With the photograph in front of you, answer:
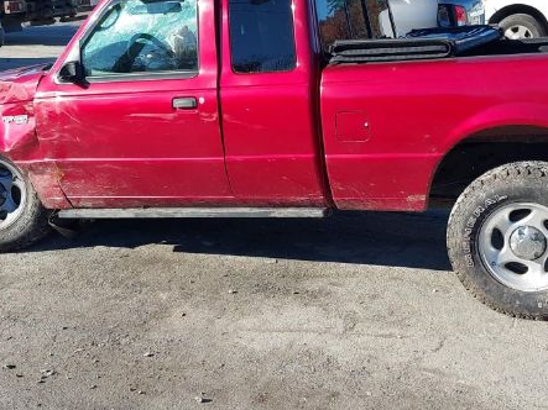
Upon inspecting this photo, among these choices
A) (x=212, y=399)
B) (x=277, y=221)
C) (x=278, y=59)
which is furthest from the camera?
(x=277, y=221)

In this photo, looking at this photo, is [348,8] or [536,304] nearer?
[536,304]

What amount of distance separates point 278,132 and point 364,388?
60.5 inches

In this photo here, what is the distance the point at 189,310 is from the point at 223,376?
2.69 feet

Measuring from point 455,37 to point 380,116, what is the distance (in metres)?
1.12

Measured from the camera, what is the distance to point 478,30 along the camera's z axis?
230 inches

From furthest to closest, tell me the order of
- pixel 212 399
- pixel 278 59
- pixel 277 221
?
pixel 277 221
pixel 278 59
pixel 212 399

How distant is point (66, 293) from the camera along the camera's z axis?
5228 millimetres

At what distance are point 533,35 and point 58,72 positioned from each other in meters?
8.88

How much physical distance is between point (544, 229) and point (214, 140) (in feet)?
6.27

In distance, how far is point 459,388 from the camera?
12.6 ft

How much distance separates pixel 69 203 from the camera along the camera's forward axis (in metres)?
5.50

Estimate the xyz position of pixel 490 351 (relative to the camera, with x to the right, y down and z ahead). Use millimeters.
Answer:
(1067, 723, 4146)

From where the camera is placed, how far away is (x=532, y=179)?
4.27 meters

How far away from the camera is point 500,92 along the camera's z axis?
4.26m

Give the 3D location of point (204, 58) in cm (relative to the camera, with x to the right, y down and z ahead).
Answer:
(-40, -84, 488)

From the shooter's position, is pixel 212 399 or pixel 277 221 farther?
pixel 277 221

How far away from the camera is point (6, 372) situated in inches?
170

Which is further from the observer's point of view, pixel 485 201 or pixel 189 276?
pixel 189 276

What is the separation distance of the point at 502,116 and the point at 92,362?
95.0 inches

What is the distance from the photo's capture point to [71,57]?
5.25m

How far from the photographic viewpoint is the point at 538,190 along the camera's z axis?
4.23 meters

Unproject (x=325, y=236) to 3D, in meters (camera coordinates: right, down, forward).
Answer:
(0.37, 0.22, 5.95)
